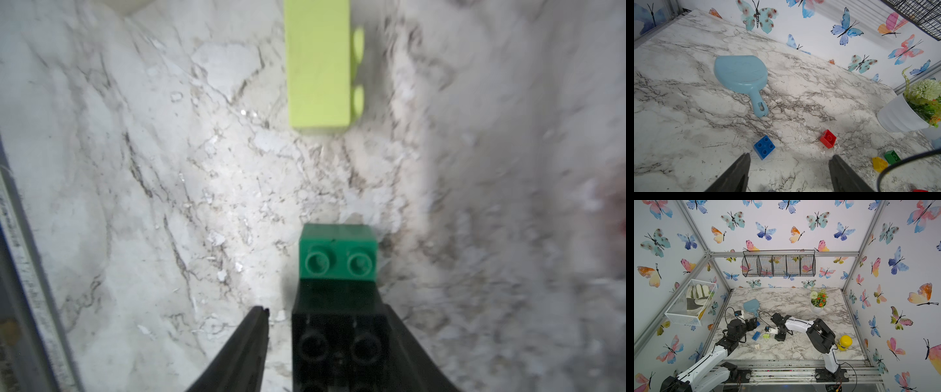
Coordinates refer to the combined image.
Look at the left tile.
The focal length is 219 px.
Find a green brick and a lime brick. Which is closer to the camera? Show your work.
Green brick: pixel (338, 258), depth ≈ 9.0 cm
Lime brick: pixel (319, 64), depth ≈ 6.6 cm
Depths: 6.6 < 9.0
Closer: lime brick
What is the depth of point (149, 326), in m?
0.12
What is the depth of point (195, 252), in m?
0.11
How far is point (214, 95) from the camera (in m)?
0.10
